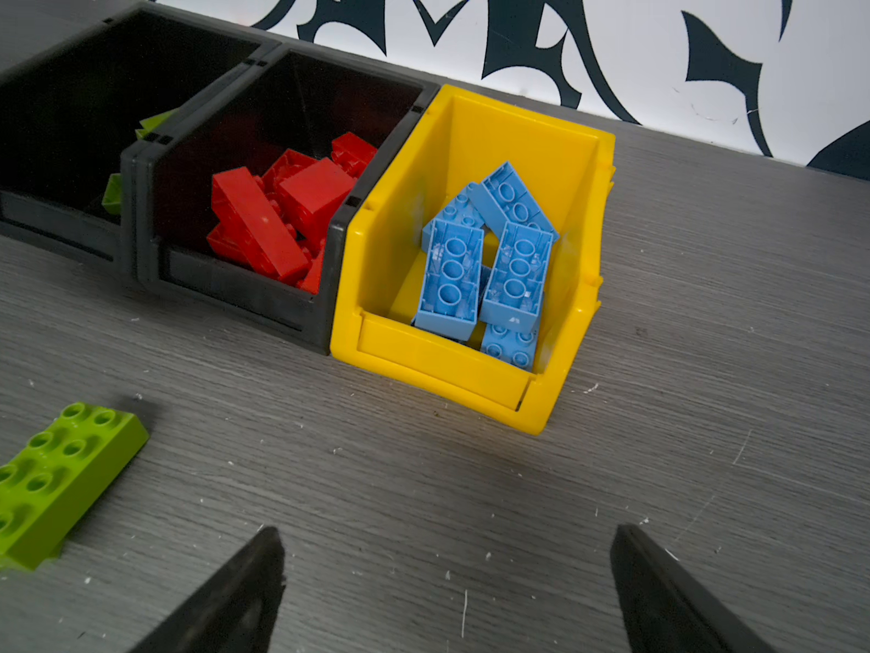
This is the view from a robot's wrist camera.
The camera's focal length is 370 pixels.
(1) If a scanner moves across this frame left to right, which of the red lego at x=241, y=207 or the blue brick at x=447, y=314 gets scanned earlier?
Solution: the red lego
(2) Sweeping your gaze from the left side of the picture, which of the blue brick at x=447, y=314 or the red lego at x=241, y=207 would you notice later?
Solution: the blue brick
